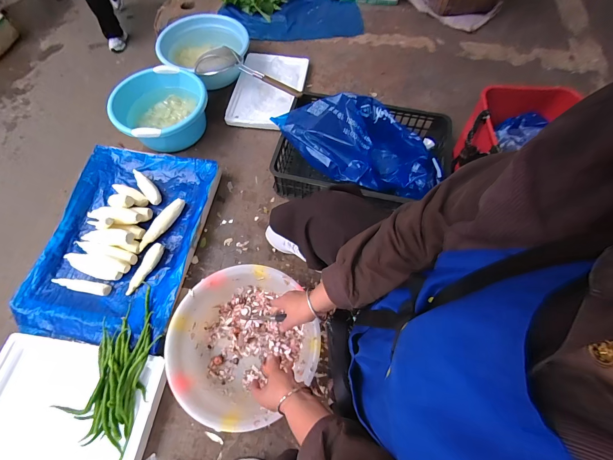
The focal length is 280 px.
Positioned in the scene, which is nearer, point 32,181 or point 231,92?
point 231,92

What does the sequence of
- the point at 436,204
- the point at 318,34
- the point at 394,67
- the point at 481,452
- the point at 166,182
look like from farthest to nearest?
the point at 318,34 → the point at 394,67 → the point at 166,182 → the point at 436,204 → the point at 481,452

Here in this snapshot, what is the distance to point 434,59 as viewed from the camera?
4.596 feet

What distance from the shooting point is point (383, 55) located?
4.614 feet

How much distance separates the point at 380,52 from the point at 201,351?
5.070 ft

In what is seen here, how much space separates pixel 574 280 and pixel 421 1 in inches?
76.52

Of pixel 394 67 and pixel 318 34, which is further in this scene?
pixel 318 34

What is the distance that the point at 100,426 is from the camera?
0.682 meters

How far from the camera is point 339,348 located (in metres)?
0.486

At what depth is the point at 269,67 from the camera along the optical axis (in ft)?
4.219

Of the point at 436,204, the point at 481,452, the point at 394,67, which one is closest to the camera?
the point at 481,452

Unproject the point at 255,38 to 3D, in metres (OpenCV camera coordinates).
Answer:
(-0.266, -0.995, 1.452)

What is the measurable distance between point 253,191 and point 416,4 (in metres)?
1.411

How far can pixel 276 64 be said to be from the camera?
128.4 centimetres

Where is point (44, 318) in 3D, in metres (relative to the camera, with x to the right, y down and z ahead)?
(-0.741, 0.250, 0.787)

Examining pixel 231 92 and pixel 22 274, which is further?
pixel 22 274

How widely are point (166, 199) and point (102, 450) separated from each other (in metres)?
0.714

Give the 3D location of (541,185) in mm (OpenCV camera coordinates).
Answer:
(169, -32, 200)

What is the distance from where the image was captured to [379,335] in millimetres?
373

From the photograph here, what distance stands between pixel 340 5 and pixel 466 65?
0.831 metres

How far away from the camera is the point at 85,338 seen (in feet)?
2.552

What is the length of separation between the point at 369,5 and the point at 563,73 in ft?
3.511

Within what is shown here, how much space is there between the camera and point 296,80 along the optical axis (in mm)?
1272
